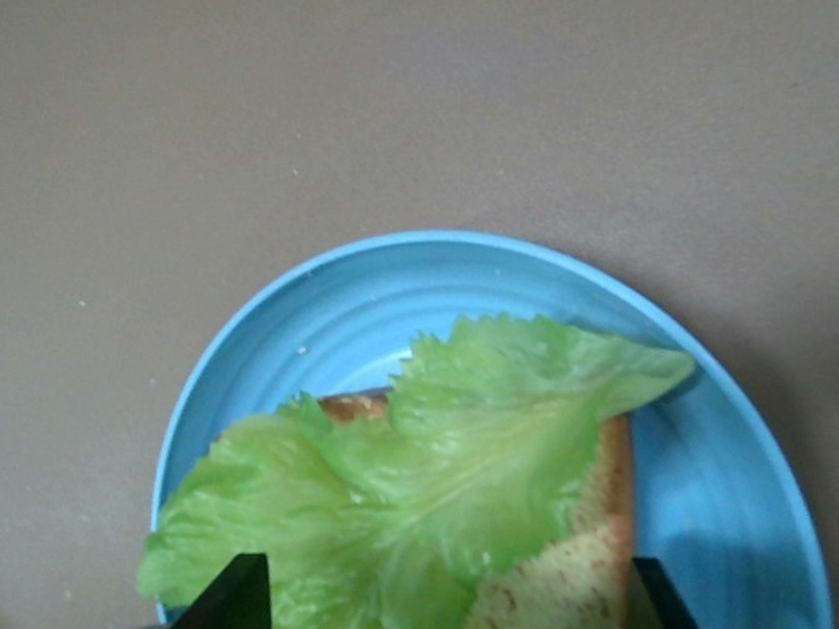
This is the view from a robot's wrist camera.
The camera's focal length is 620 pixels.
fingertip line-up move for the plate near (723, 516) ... right: 6.9 centimeters and up: 1.7 centimeters
